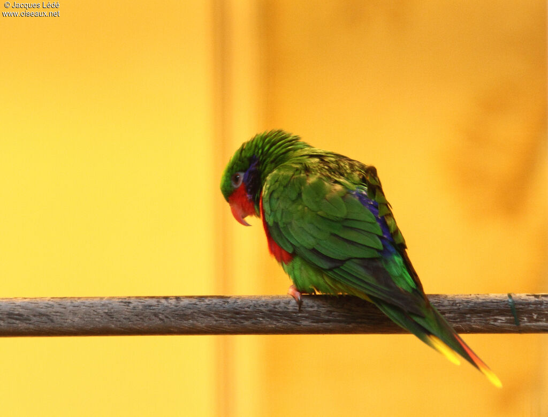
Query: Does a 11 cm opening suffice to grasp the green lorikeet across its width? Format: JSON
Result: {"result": true}
